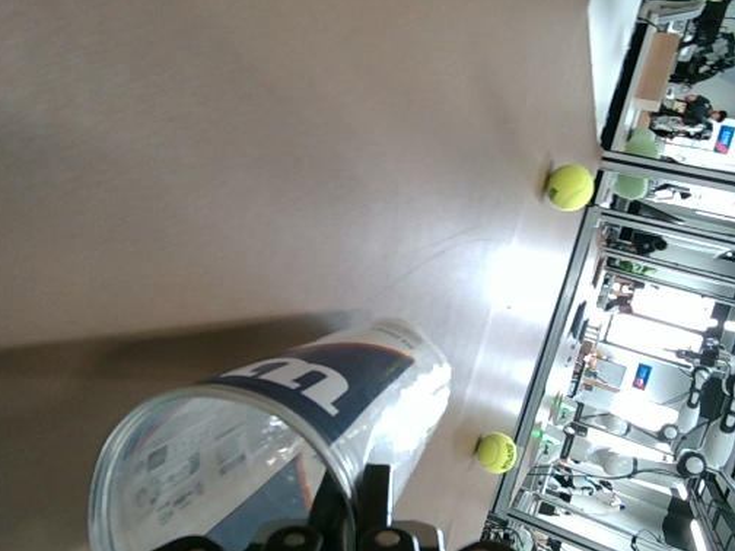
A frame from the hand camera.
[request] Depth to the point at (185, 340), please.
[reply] 21.2 cm
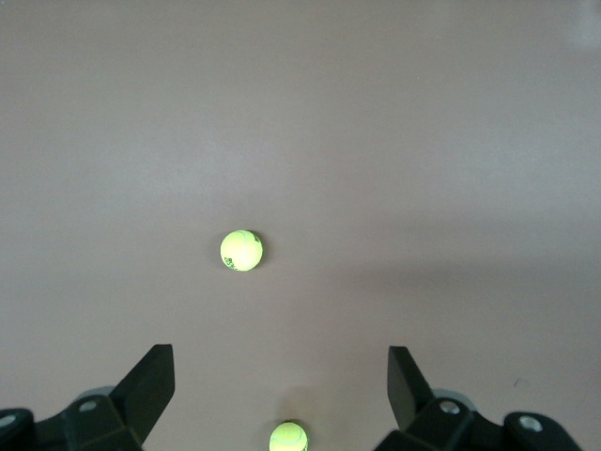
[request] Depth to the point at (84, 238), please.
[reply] 64.3 cm
